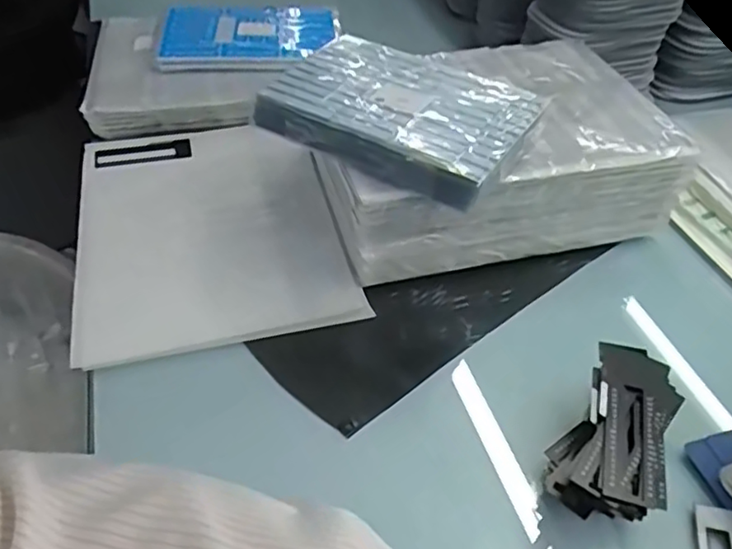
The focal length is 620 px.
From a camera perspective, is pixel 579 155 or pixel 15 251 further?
pixel 15 251

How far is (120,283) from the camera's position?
0.461 meters

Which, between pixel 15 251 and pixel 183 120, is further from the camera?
pixel 15 251

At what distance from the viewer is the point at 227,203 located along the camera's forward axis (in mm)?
513

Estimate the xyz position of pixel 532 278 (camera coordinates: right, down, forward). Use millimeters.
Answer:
(135, 3, 507)

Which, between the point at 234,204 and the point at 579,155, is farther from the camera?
the point at 234,204

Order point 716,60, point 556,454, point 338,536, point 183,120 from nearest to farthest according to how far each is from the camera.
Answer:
point 338,536
point 556,454
point 183,120
point 716,60

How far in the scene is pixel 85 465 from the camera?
32.1 cm

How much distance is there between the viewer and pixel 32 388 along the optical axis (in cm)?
60.2

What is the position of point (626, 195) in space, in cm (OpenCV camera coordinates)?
(20.0, -6.0, 47.7)

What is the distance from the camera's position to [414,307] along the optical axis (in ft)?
1.616

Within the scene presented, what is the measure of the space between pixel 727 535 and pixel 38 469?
1.225 feet

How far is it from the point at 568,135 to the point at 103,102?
0.416 metres

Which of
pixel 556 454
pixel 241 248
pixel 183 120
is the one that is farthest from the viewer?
pixel 183 120

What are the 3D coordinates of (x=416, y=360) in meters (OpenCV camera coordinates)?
(0.042, 0.071, 0.515)

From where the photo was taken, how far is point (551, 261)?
0.509m

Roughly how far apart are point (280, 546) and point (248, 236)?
288 millimetres

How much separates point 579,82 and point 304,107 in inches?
9.53

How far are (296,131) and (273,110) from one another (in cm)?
2.2

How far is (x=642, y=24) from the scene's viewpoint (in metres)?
0.610

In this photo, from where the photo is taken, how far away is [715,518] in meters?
0.356

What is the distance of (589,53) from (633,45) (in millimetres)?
92

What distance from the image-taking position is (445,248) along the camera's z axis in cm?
46.8
